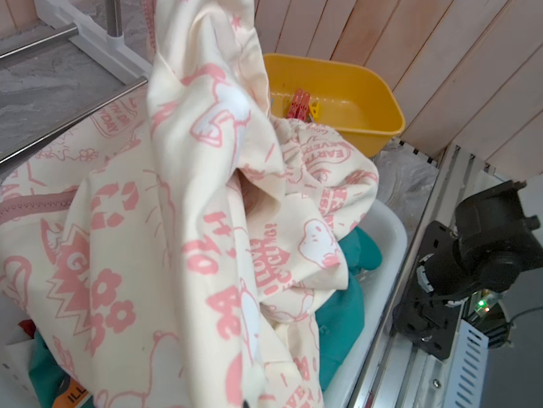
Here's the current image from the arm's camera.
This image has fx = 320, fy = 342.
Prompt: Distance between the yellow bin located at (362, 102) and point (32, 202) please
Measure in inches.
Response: 22.3 inches

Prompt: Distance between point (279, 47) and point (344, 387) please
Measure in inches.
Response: 26.2 inches

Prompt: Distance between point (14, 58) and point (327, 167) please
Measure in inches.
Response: 19.5 inches

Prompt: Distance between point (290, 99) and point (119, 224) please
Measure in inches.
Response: 19.8 inches

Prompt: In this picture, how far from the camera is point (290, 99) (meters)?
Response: 0.610 meters

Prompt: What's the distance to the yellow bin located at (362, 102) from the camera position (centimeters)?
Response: 63.3 centimeters

